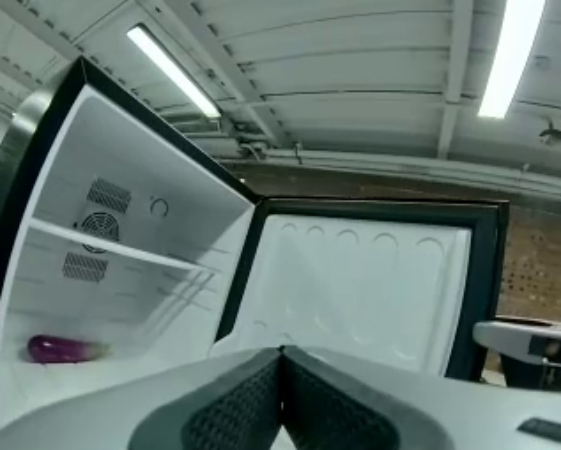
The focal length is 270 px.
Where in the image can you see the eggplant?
(61, 348)

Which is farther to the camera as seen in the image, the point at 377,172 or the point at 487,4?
the point at 377,172

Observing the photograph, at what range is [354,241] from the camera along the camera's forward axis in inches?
15.49

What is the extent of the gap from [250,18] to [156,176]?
6.700ft

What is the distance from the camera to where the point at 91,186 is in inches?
17.03

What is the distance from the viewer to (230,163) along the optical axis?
401.0 centimetres

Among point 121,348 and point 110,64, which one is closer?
point 121,348

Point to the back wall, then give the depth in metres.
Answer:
(108, 232), 0.470 metres

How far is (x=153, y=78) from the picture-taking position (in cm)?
292.8

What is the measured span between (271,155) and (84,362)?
10.452 ft

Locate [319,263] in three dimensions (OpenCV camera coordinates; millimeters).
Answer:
(61, 59, 413)

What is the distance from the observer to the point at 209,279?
21.17 inches

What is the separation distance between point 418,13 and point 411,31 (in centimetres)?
15.5

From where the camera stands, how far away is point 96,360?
18.28 inches

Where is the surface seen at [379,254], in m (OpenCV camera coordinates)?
(0.141, 0.042, 0.370)

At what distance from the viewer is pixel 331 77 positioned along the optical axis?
2.25 m

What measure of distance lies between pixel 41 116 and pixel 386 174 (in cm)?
318.4

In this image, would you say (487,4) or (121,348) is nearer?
(121,348)

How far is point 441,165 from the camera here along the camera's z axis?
7.933 ft
